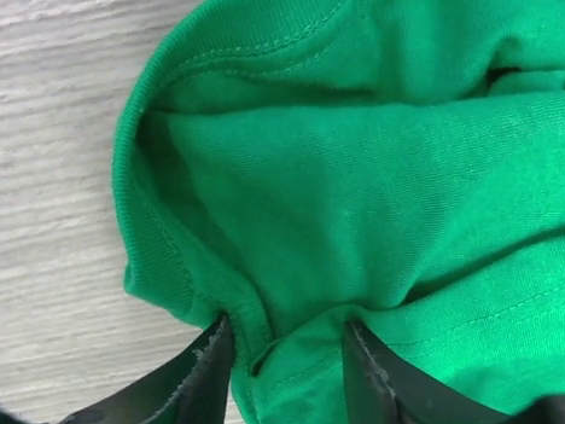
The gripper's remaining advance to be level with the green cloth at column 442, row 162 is 1.2 cm.
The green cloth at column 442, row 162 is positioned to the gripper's right.
